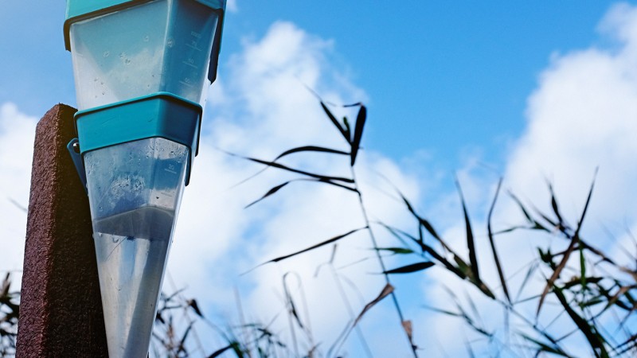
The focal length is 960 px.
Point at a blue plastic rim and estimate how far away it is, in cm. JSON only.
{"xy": [142, 122], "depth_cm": 53.4}
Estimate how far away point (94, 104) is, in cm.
54.8
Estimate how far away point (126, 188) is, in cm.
52.9
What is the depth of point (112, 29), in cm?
55.2
